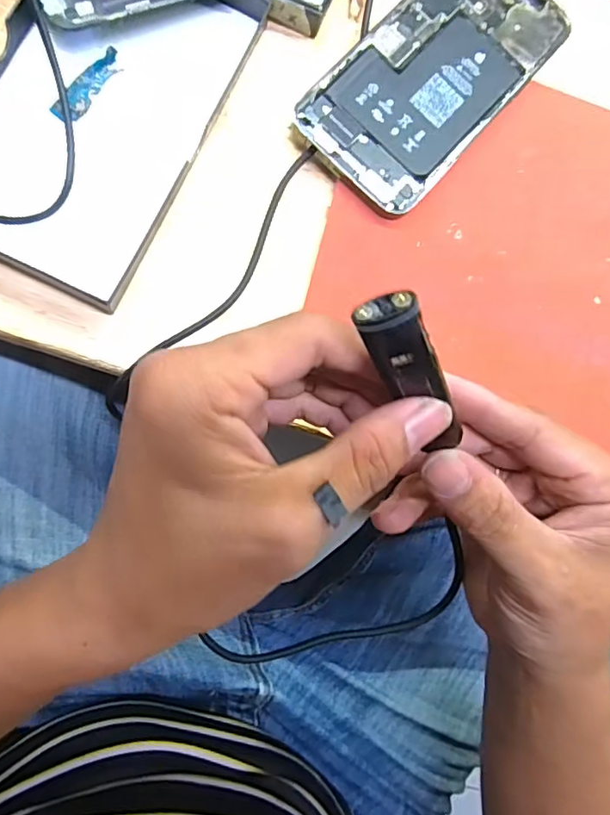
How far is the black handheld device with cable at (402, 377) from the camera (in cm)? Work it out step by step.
Edge pixels: (379, 295), (434, 451)
Real size ≈ 5.0 cm
Size in pixels = √((434 - 379)² + (451 - 295)²) = 165 px
Focal length ≈ 540 px
Depth = focal length · real size / size in pixels = 540 · 5.0 / 165 = 16.4 cm
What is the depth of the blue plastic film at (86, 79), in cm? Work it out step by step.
Edge pixels: (116, 48), (59, 119)
Real size ≈ 4.4 cm
Size in pixels = √((116 - 59)² + (119 - 48)²) = 91 px
Depth = focal length · real size / size in pixels = 540 · 4.4 / 91 = 26.1 cm
